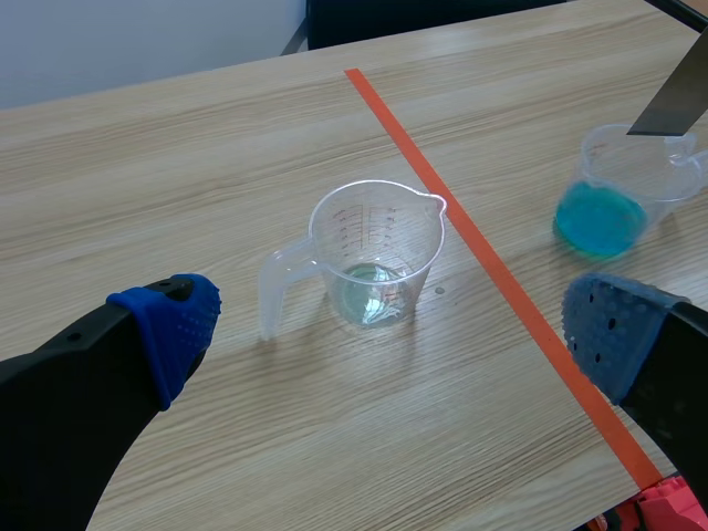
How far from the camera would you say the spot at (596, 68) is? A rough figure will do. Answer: 58 centimetres
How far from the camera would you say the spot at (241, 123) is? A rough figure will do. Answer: 49 centimetres
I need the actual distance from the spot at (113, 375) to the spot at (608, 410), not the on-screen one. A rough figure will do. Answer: 34 centimetres
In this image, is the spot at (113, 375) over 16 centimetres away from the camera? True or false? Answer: false
